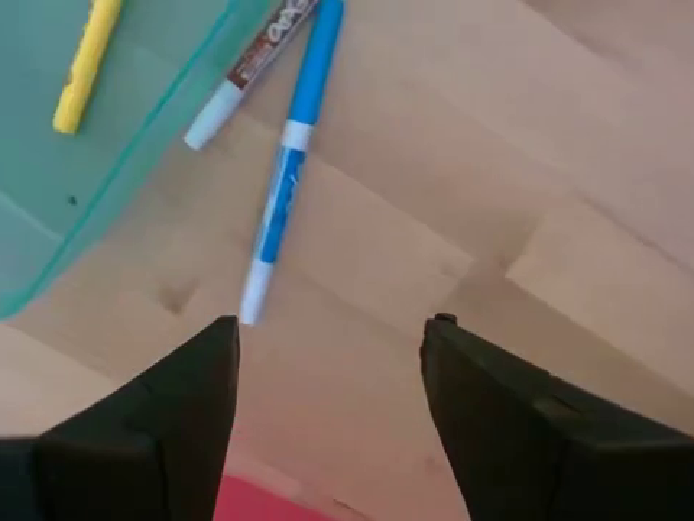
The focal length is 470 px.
Operator: Rotating the picture 90 degrees counterclockwise, which would sit farther right, the white-barrelled marker at (255, 65) or the blue marker at (289, 164)?
Robot: the blue marker
Operator: Trimming the image upward from its lower edge, which of the white-barrelled marker at (255, 65) or the blue marker at (289, 164) is the last to be trimmed off?
Robot: the white-barrelled marker
